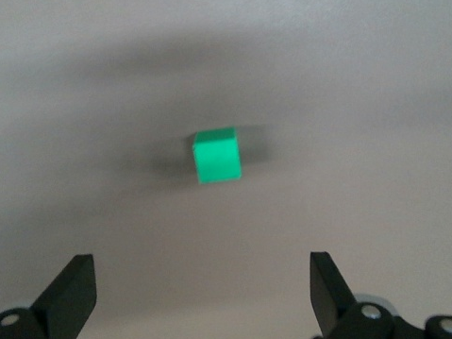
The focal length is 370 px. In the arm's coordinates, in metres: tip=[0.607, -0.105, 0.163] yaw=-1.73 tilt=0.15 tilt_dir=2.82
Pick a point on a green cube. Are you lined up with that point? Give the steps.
Green cube: pixel (215, 145)
Spot straight below the gripper: (215, 154)
Offset right in the picture ≈ 0.000 m
Offset up in the picture ≈ 0.007 m
Picture right, in the arm's axes = (cos(yaw), sin(yaw)) = (cos(-1.73), sin(-1.73)) = (-0.159, -0.987)
Picture up, in the arm's axes = (-sin(yaw), cos(yaw)) = (0.987, -0.159)
Move = offset right * picture right + offset up * picture up = 0.000 * (-0.159, -0.987) + 0.007 * (0.987, -0.159) = (0.007, -0.001) m
Target = tip + move = (0.607, -0.105) + (0.007, -0.001) = (0.614, -0.106) m
Length of the move = sqrt(0.007^2 + (-0.001)^2) = 0.007 m
Lined up (within 0.02 m)? 0.007 < 0.02, so yes
